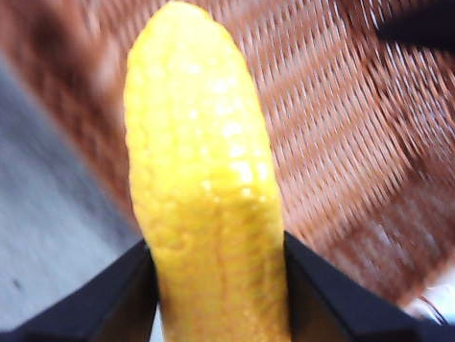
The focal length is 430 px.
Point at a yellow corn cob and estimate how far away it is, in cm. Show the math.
Position in the image: (206, 196)
Endpoints: (134, 208), (278, 188)
Size in pixels = √((278 − 134)² + (208 − 188)²) = 145 px
Physical size ≈ 3.5 cm
Depth = focal length × physical size / size in pixels = 430 × 3.5 / 145 = 10.4 cm
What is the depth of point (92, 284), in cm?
9.1
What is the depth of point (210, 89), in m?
0.101
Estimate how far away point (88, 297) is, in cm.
8.4
